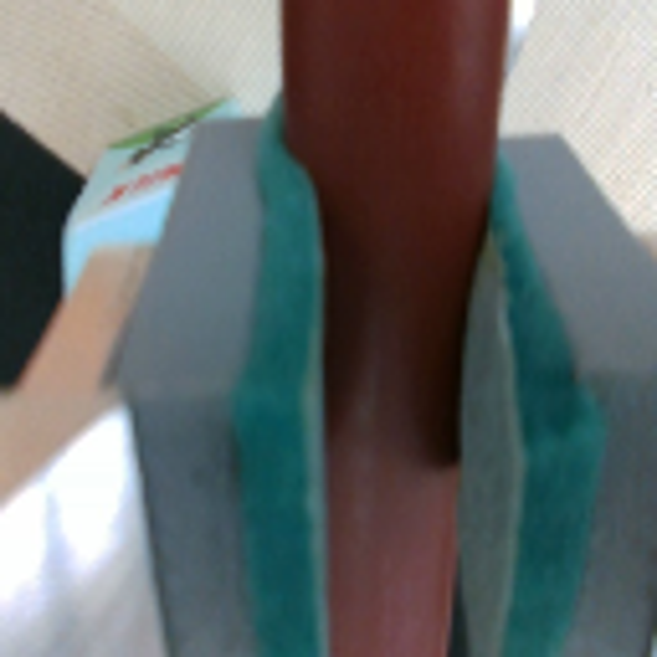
* **depth of pixel (644, 110):** 23.9 centimeters
* **measured depth of pixel (74, 146):** 24.5 centimeters
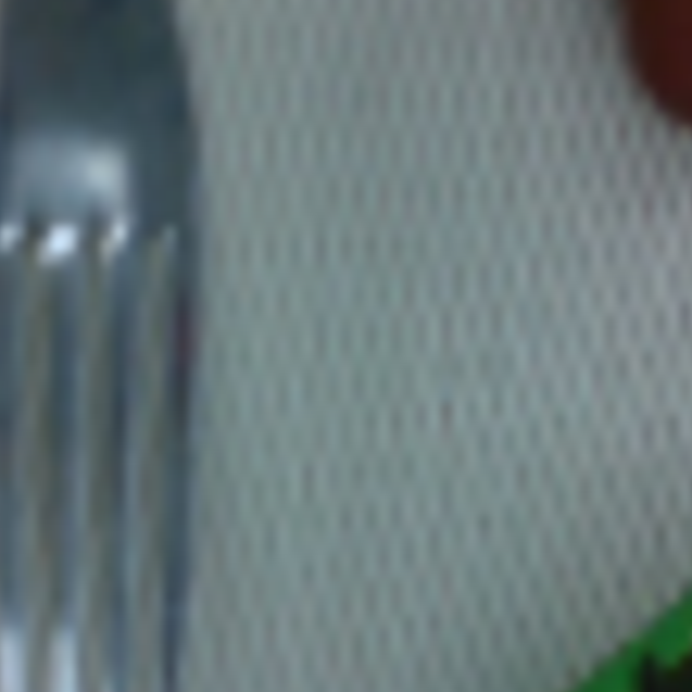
* **depth of the fork at pixel (69, 232):** 15.4 centimeters
* **measured depth of pixel (308, 245):** 16.0 centimeters
